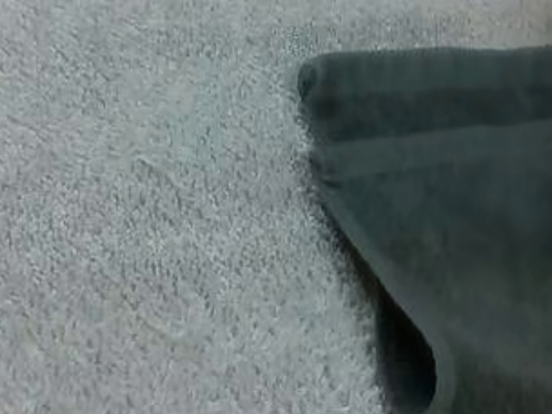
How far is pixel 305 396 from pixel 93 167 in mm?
93

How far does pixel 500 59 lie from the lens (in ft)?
1.42

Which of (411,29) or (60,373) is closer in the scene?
(60,373)

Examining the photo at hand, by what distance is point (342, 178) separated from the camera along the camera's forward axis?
37.2cm

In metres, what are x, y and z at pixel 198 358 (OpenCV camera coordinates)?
(-0.022, 0.044, 0.321)

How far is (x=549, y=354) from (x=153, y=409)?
0.14m

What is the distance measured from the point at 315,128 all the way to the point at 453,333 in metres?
0.08

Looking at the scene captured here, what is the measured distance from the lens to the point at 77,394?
0.983 feet

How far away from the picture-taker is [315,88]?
384mm

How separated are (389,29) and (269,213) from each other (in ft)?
0.33

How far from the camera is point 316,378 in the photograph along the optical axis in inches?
13.23

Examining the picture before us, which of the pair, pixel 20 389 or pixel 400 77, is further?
pixel 400 77

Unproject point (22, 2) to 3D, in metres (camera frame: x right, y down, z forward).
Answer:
(-0.075, -0.061, 0.345)

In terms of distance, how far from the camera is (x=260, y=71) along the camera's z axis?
14.82 inches

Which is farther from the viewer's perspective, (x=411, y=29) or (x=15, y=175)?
(x=411, y=29)

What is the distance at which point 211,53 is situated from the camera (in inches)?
14.56

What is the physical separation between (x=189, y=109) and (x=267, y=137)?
27mm

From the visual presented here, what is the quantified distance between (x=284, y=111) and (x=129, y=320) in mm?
97

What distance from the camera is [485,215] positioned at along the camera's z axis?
0.39m

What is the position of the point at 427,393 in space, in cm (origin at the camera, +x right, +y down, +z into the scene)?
(4.8, 5.9, 34.7)

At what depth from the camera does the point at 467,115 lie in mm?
413
